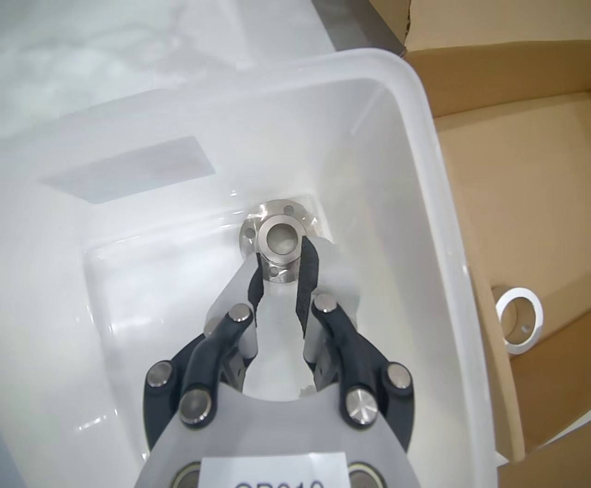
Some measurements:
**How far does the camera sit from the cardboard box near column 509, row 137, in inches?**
Maybe 7.1 inches.

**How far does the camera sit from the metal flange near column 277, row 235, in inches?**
Maybe 5.6 inches.

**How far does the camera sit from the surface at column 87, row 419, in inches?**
Maybe 5.9 inches.

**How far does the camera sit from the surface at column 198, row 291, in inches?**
Maybe 6.3 inches.

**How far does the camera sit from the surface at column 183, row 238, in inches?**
Maybe 6.3 inches.

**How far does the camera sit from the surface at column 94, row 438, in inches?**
Maybe 5.9 inches.

